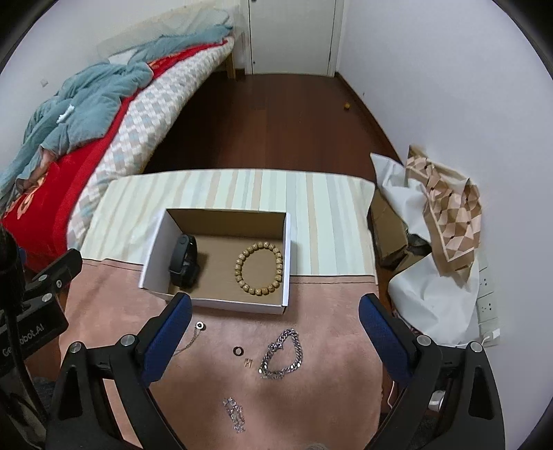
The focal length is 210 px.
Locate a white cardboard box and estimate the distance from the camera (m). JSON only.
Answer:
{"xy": [156, 249], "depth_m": 0.251}

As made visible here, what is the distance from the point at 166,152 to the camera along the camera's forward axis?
1.100 m

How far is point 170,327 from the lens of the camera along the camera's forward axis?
0.262 ft

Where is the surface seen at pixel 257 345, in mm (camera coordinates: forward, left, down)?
(254, 23, 145)

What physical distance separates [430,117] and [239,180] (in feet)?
2.934

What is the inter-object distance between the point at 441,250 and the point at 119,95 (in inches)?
47.44

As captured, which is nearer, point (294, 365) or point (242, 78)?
point (294, 365)

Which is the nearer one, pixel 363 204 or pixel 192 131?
pixel 363 204

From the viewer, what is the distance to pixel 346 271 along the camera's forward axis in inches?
11.98

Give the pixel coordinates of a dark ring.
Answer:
[237, 350]

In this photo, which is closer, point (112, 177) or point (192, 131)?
point (112, 177)

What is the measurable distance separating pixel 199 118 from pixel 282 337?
59.18 inches

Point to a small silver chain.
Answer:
(235, 419)

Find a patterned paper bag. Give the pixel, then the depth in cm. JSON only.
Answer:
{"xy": [449, 208], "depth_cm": 52.4}

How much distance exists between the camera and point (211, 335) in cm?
25.8

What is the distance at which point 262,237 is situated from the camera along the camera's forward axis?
0.324 m

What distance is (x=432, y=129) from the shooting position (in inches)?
25.60

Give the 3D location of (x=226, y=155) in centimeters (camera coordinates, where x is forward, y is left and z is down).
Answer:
(106.7, 26.2, -42.5)

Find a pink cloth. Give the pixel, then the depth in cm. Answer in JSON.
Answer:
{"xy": [328, 381], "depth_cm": 22.8}

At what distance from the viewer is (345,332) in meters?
0.261

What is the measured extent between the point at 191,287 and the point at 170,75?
971 millimetres

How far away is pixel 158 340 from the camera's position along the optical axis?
0.068m

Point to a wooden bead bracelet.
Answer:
[259, 272]
